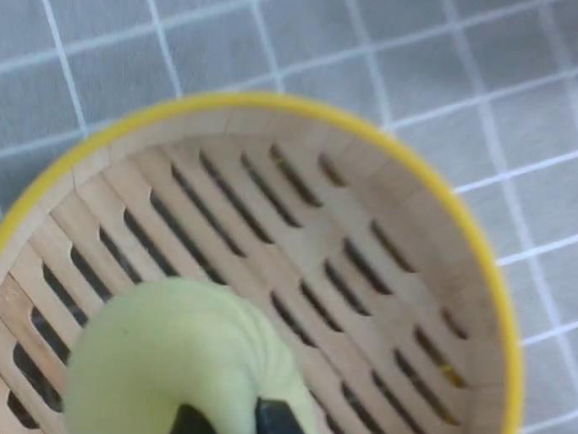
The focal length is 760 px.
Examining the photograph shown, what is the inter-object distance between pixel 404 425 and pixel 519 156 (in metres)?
0.184

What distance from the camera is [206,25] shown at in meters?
0.417

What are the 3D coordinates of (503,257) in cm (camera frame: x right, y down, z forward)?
(11.4, 2.2, 42.5)

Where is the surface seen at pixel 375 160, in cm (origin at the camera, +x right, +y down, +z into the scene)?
(3.6, -2.4, 33.5)

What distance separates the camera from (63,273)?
30.8cm

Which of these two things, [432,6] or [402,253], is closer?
[402,253]

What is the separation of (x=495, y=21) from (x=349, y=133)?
0.177m

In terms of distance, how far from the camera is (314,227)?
0.344 metres

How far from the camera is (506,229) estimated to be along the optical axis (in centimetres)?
43.0

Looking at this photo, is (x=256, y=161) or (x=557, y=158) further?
(x=557, y=158)

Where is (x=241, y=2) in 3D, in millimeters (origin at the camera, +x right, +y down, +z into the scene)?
(-26, -118, 427)

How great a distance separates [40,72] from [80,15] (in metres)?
0.040

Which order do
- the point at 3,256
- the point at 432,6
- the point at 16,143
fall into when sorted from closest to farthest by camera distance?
the point at 3,256, the point at 16,143, the point at 432,6

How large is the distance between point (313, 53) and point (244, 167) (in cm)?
11.2

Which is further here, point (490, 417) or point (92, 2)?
point (92, 2)

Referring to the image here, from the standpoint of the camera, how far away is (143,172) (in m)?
0.329

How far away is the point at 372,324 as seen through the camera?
13.35 inches

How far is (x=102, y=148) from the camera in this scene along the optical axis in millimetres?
308

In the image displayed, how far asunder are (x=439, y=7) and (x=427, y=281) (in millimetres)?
186

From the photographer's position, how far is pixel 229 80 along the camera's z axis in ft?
1.352

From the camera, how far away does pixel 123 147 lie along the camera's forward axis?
317mm

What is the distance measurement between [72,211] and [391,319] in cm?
14.6

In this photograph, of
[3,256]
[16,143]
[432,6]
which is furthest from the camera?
[432,6]
